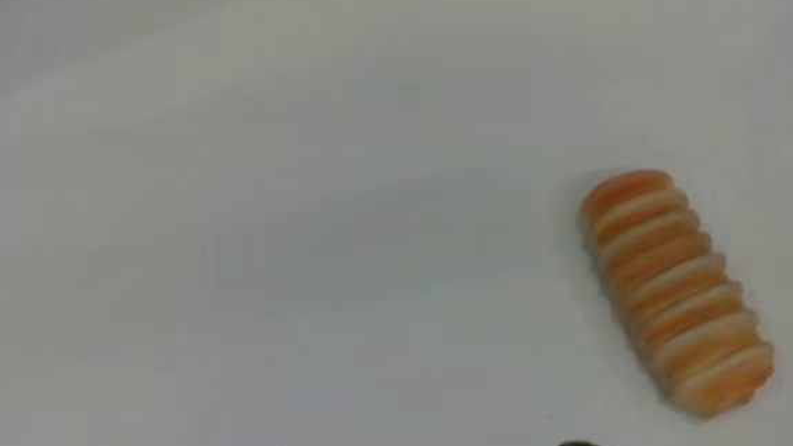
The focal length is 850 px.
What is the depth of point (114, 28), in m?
0.591
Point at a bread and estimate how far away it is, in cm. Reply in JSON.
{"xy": [689, 322], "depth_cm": 46.0}
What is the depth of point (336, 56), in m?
0.575
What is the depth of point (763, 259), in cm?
51.2
